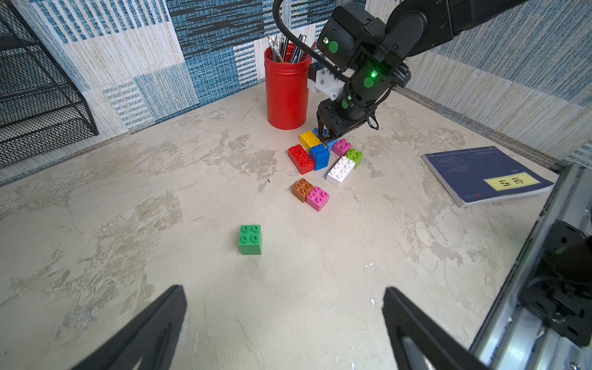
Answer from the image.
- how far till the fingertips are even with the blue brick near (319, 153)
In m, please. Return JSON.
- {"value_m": 0.336}
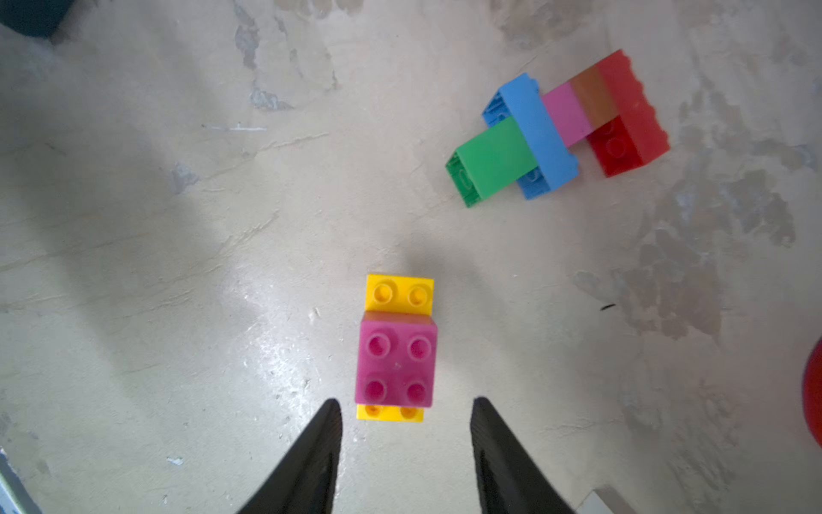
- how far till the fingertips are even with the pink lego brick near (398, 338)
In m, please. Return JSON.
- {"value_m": 0.036}
